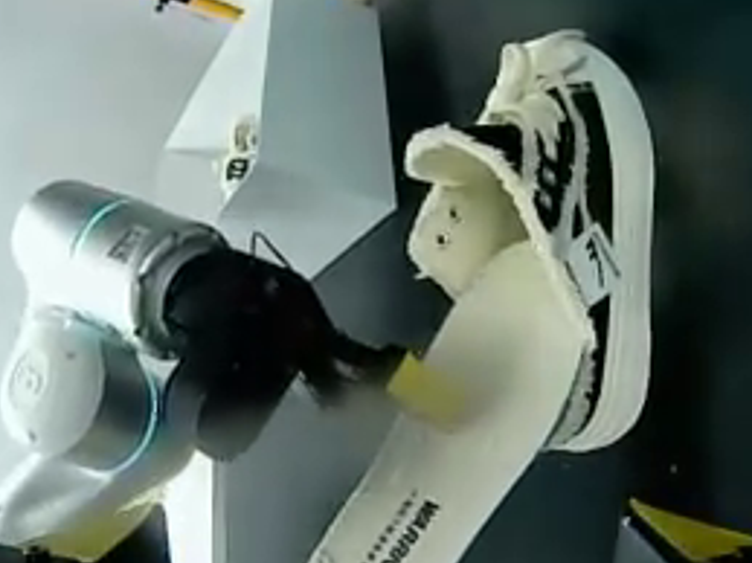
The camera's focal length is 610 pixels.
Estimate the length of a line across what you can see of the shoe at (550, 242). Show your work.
Physical size ≈ 13.4 cm
Opposite edges: (410, 242), (648, 242)
Size in the image = 648 - 410 = 238 px
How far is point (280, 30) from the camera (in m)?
0.558
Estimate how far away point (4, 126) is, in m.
1.471
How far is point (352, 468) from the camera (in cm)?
53.4
